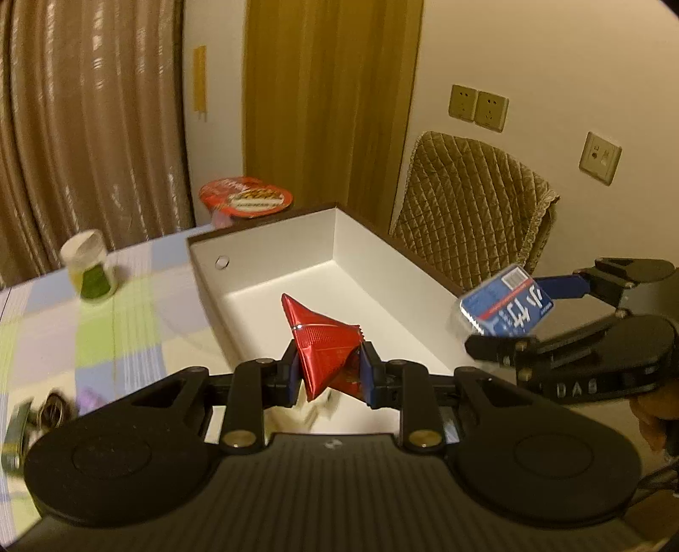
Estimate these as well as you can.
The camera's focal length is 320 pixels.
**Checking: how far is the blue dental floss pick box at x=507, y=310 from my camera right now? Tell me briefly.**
That's 20.1 cm.

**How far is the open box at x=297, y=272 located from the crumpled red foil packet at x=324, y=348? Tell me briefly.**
Just about 39.9 cm.

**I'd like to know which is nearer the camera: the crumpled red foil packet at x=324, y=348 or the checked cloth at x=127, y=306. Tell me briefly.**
I'd say the crumpled red foil packet.

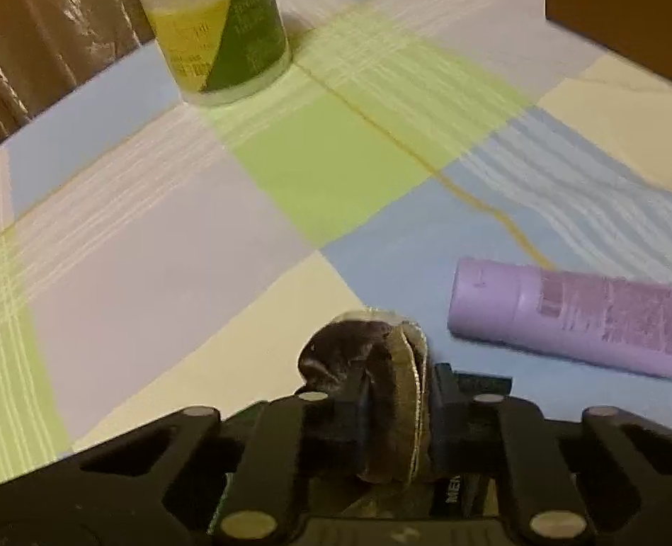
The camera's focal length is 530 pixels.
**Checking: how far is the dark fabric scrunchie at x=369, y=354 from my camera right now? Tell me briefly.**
That's 14.2 cm.

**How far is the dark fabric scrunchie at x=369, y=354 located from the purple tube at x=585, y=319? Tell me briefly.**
Just about 8.5 cm.

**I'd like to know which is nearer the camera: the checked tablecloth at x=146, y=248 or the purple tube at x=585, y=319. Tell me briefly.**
I'd say the purple tube.

